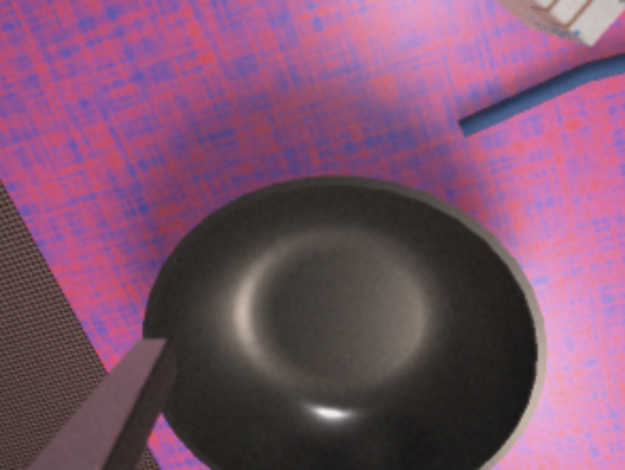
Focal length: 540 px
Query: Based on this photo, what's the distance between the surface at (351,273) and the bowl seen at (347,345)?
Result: 1.2 inches.
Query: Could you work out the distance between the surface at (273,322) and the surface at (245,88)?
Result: 3.4 inches.
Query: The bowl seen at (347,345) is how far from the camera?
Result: 8.3 inches.
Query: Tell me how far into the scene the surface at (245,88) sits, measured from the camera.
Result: 7.0 inches.
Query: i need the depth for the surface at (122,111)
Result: 7.3 inches.
